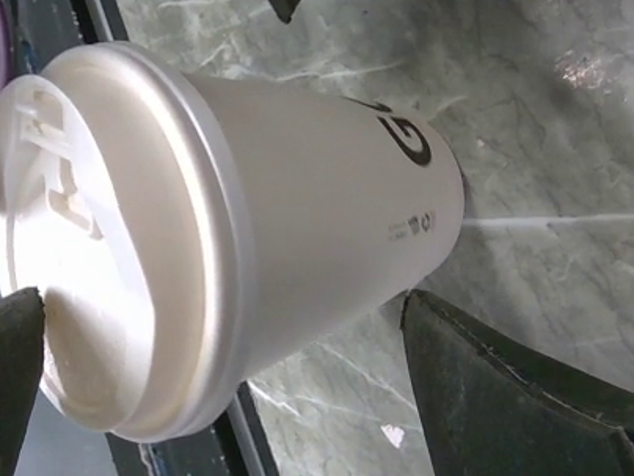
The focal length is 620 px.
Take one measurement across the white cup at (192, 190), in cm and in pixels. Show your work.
Physical span ≈ 7.8 cm
Edge pixels: (95, 46), (298, 348)
Span in pixels = √((298 - 95)² + (348 - 46)²) = 364 px
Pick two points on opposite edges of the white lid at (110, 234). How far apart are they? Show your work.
Physical span ≈ 8.2 cm
Edge pixels: (77, 49), (148, 439)
Span in pixels = √((148 - 77)² + (439 - 49)²) = 396 px
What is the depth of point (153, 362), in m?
0.112
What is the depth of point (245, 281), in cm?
11.2
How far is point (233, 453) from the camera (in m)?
0.302
